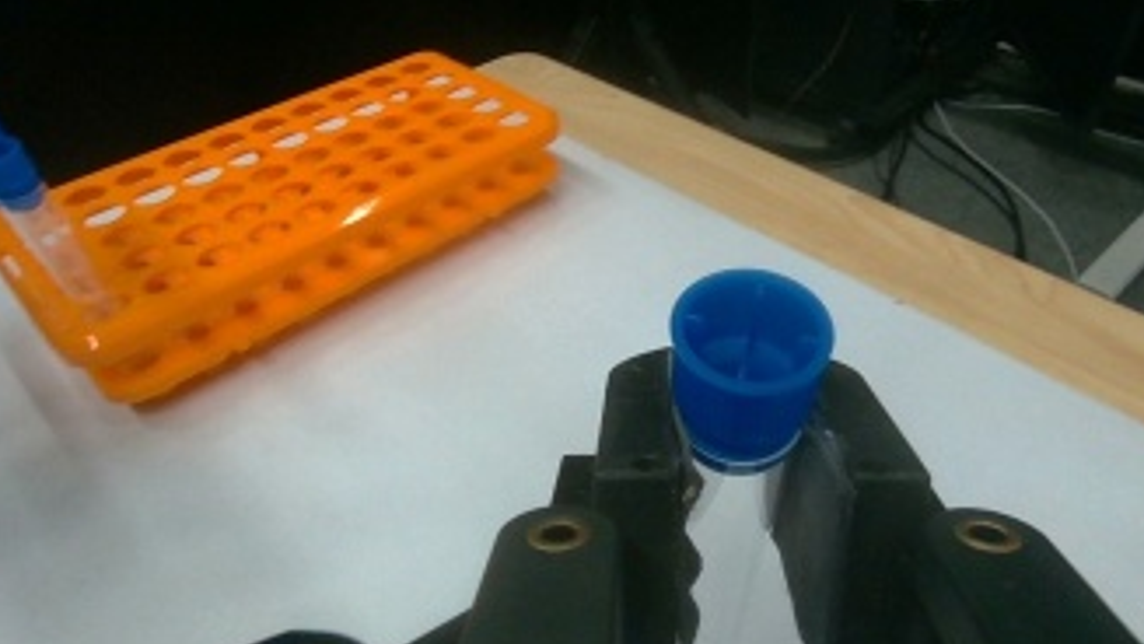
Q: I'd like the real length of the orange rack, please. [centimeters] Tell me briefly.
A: Around 23.7 centimetres long.
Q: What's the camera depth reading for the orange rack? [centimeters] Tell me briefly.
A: I'd say 33.8 centimetres.
